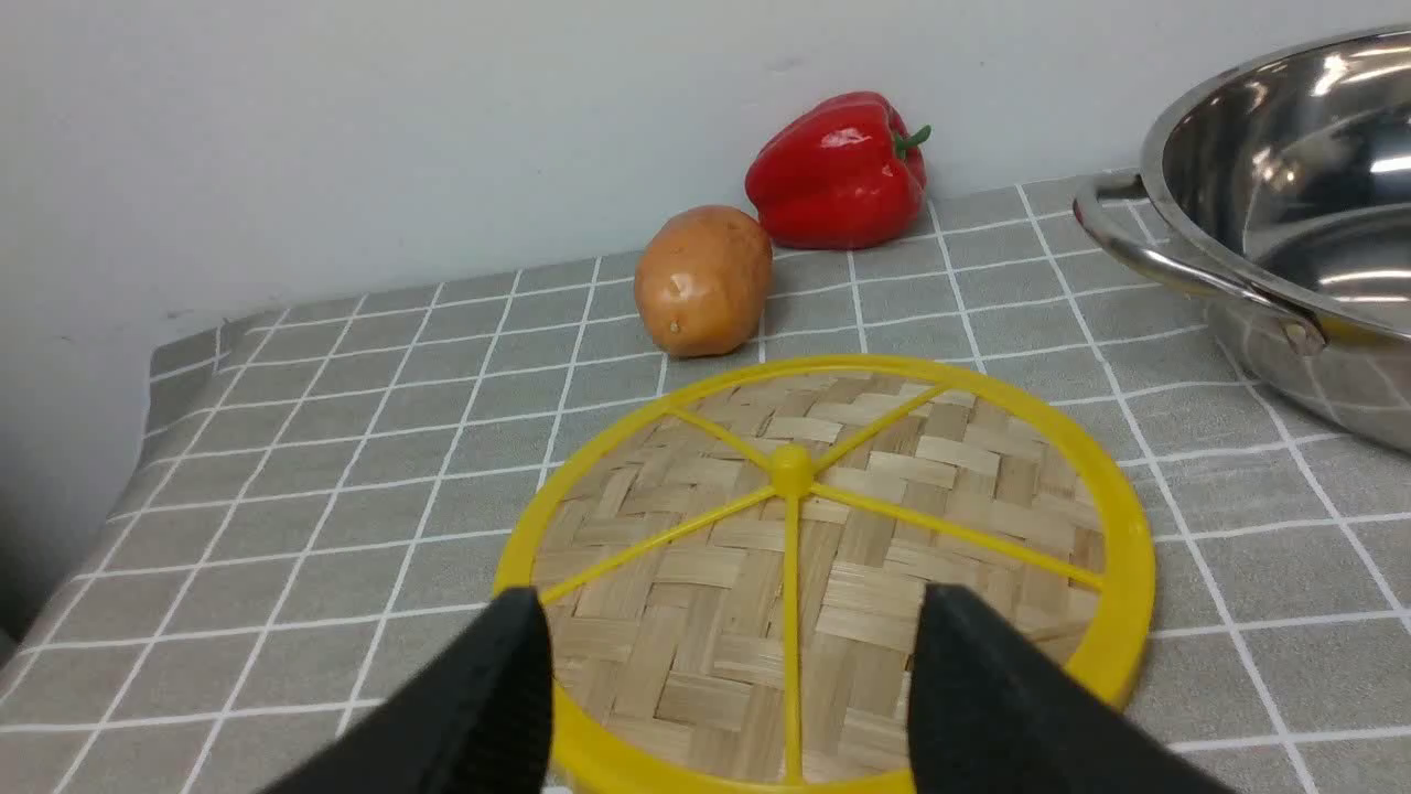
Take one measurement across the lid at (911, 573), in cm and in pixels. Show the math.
Actual size ≈ 21.5 cm
Edge pixels: (499, 573), (1153, 573)
Apparent size = 1153 - 499 = 654 px
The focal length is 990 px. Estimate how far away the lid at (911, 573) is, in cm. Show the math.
Distance from the camera = focal length * actual size / apparent size = 990 * 21.5 / 654 = 32.5 cm
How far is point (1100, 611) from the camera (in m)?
0.29
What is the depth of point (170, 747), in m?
0.34
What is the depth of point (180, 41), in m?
0.53
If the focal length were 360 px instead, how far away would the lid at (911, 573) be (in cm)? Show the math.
Distance from the camera = focal length * actual size / apparent size = 360 * 21.5 / 654 = 11.8 cm
